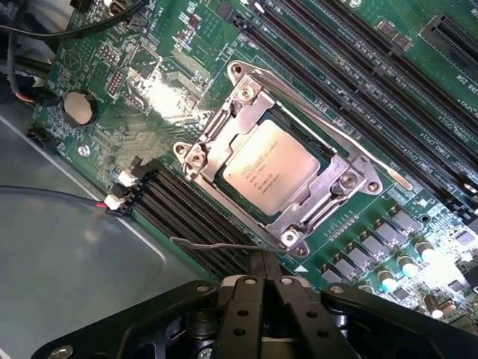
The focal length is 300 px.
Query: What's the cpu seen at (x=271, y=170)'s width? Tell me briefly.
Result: Approximately 1.5 inches.
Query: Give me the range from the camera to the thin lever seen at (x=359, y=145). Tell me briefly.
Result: Depth: 5.9 inches.
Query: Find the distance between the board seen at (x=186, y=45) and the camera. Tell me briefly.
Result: 6.3 inches.
